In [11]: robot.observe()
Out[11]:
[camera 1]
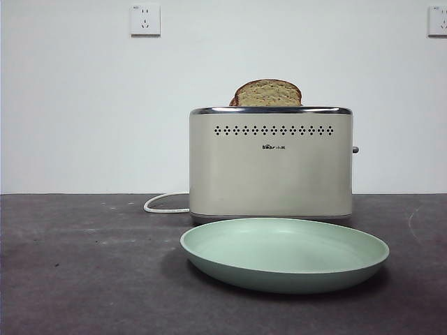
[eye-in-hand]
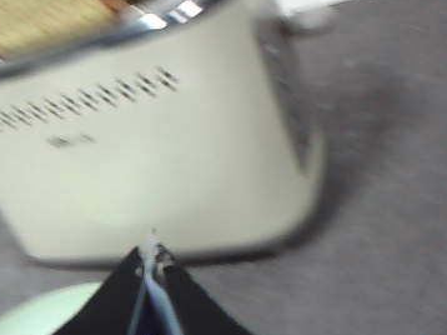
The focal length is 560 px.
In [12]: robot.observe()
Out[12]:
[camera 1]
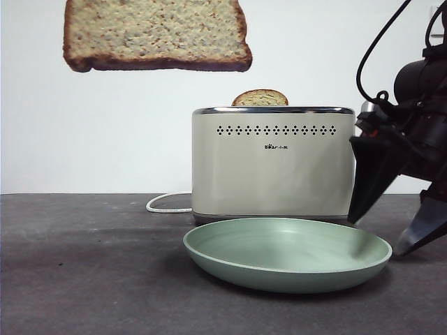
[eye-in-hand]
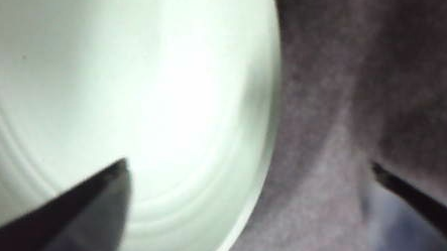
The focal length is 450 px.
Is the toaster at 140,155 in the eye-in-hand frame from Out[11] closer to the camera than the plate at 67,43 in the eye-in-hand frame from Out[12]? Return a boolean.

false

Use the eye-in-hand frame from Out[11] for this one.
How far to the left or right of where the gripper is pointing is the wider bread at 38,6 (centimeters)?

left 6.8 centimetres

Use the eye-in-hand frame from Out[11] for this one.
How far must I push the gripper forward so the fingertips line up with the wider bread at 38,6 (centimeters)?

24.0 centimetres

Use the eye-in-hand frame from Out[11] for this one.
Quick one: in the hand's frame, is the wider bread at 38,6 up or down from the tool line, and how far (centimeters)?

up 3.0 centimetres

